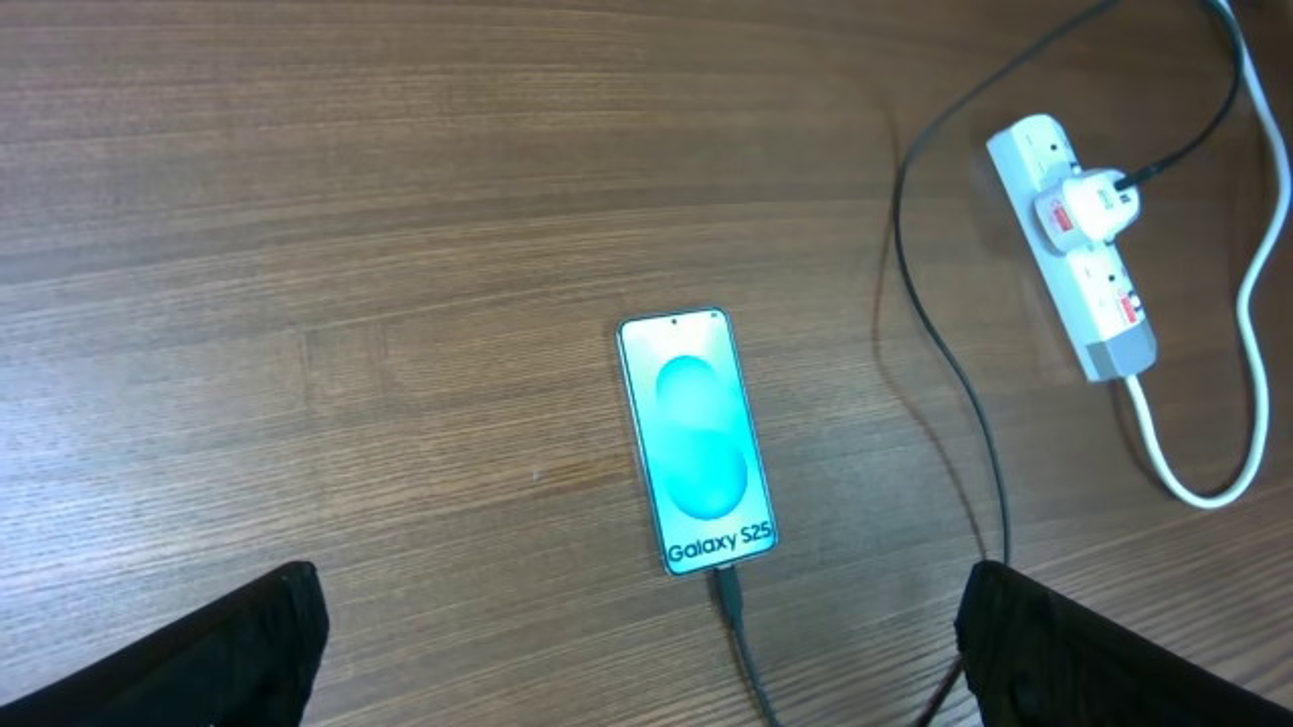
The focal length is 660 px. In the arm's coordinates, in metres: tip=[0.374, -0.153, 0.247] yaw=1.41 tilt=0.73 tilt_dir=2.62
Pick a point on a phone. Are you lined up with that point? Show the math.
Phone: at (698, 445)
Spot straight below the gripper: (491, 534)
Gap right in the picture ≈ 0.113 m
Gap up in the picture ≈ 0.050 m
Picture right, in the arm's axes = (cos(yaw), sin(yaw)) = (cos(1.41), sin(1.41)) = (0.160, 0.987)
Picture up, in the arm's axes = (-sin(yaw), cos(yaw)) = (-0.987, 0.160)
Move = gap right × picture right + gap up × picture up = 0.113 × (0.160, 0.987) + 0.050 × (-0.987, 0.160) = (-0.031, 0.120) m
Goal = tip + move = (0.374, -0.153) + (-0.031, 0.120) = (0.343, -0.033) m
Length of the move = √((-0.031)² + 0.120²) = 0.124 m
Lined up (within 0.02 m)? 0.124 ≥ 0.02, so no
